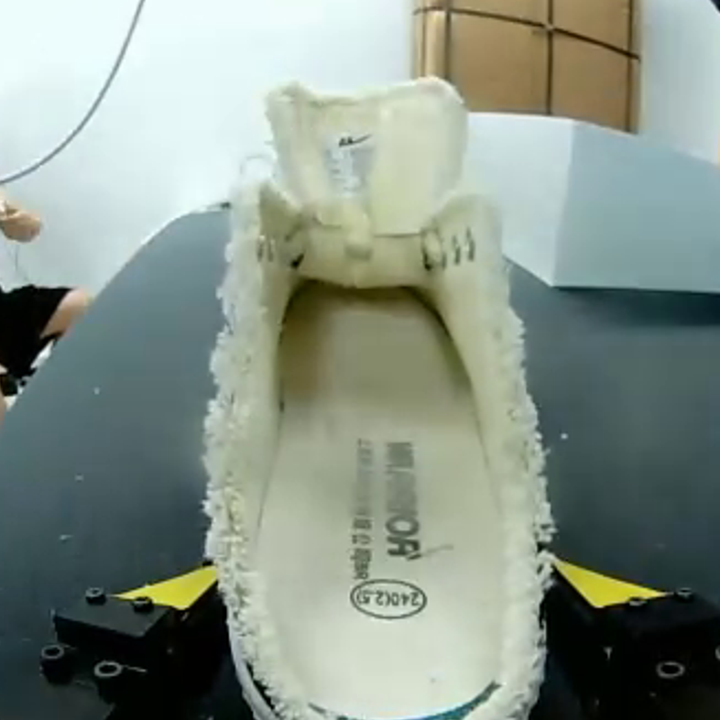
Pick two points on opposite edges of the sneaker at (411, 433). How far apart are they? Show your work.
Physical span: about 7.8 cm
Edges: (205, 438), (536, 431)
Span in the image = sqrt((536 - 205)^2 + (438 - 431)^2) = 331 px
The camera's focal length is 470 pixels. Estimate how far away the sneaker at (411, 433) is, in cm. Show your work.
Distance from the camera = focal length * physical span / span in the image = 470 * 7.8 / 331 = 11.1 cm
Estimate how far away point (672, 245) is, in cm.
37.1
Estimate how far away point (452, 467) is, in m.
0.128
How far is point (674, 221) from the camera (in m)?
0.356
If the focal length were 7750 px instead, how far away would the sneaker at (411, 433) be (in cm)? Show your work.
Distance from the camera = focal length * physical span / span in the image = 7750 * 7.8 / 331 = 182.6 cm
